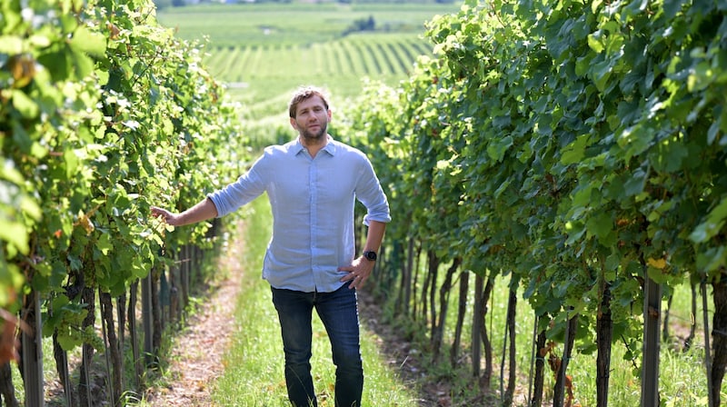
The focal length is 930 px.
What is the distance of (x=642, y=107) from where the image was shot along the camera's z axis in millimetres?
3523

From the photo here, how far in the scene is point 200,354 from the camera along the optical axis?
8586 millimetres

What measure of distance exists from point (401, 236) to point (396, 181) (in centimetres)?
67

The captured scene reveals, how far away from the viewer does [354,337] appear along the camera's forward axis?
506 cm

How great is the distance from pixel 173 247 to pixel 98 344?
11.5ft

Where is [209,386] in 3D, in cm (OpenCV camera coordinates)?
(-119, 141, 716)

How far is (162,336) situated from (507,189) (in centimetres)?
390

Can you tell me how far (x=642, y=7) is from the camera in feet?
10.9

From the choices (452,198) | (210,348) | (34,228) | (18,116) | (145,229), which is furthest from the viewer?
(210,348)

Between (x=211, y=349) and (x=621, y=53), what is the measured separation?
20.2 ft

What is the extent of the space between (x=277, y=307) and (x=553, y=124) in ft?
5.98

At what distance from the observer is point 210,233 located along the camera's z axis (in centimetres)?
1145

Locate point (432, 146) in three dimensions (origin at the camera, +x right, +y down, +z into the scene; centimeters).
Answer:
(58, -48, 780)

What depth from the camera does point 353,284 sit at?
5.11 metres

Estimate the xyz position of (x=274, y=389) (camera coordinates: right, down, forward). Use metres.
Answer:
(-0.63, 1.32, 6.59)

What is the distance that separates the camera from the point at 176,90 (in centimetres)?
746

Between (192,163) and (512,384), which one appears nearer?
(512,384)

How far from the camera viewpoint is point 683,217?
10.8 feet

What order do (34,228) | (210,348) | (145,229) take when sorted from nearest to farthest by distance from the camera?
(34,228) < (145,229) < (210,348)

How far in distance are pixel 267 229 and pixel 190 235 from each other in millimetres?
7877

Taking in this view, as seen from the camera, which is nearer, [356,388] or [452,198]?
[356,388]

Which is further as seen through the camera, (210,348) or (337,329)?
(210,348)

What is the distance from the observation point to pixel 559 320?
16.1 feet
